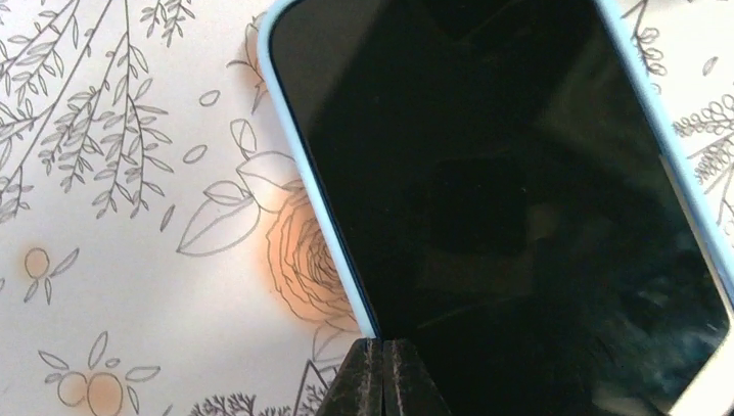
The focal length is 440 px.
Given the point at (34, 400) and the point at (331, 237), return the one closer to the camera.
Between the point at (331, 237) and the point at (34, 400), the nearer to the camera turns out to be the point at (331, 237).

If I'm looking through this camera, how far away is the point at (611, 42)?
The point at (611, 42) sits 94 mm from the camera.

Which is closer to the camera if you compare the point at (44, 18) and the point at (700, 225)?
Comparing the point at (44, 18) and the point at (700, 225), the smaller distance from the camera belongs to the point at (700, 225).

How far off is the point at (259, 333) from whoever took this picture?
The camera sees the point at (259, 333) at a depth of 115 mm.

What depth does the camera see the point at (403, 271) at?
By my estimate, the point at (403, 271) is 100 mm from the camera.

